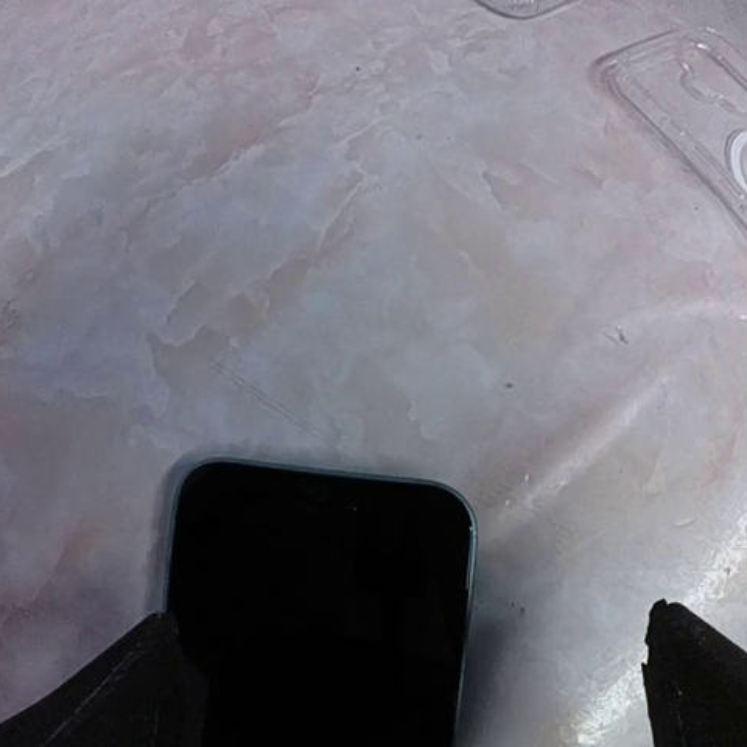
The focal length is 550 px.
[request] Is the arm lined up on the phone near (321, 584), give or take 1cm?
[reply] no
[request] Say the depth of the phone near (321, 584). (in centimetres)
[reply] 11.8cm
